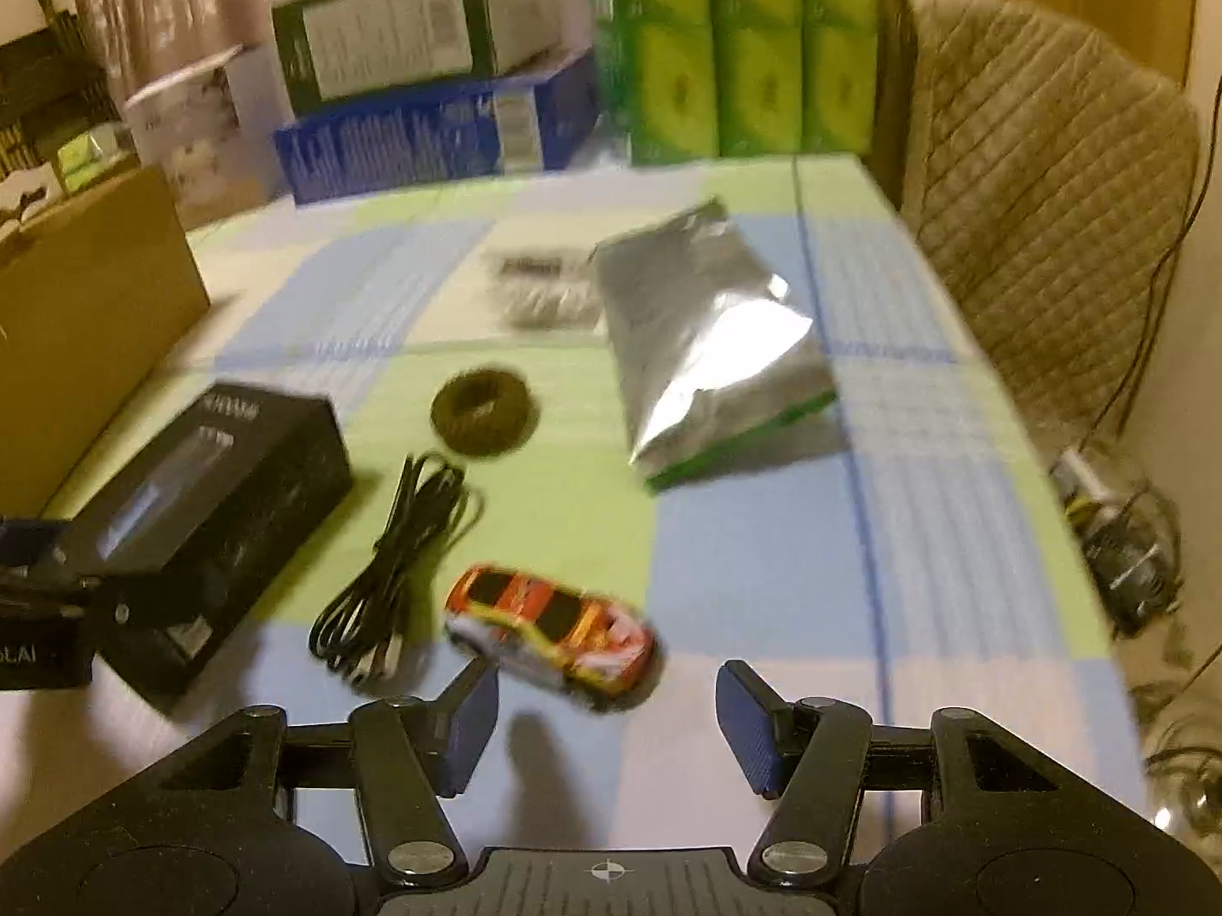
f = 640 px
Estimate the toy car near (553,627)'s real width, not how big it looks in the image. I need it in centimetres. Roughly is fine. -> 3cm.
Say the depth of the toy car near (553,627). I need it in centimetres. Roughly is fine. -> 18cm.
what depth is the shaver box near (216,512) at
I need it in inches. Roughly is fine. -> 7in.
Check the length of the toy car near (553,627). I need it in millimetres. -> 67mm.
